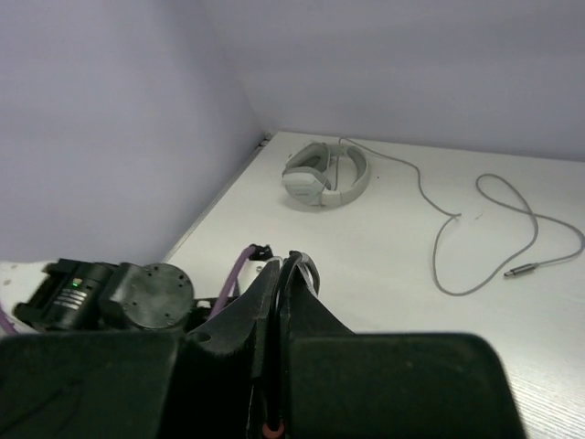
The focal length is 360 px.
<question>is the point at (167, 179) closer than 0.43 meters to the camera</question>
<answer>No</answer>
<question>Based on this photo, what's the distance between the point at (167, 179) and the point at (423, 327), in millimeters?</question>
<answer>roughly 722 millimeters</answer>
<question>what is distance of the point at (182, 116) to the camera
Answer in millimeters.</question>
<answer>Maybe 958 millimeters.</answer>
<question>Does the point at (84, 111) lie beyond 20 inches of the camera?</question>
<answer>Yes</answer>
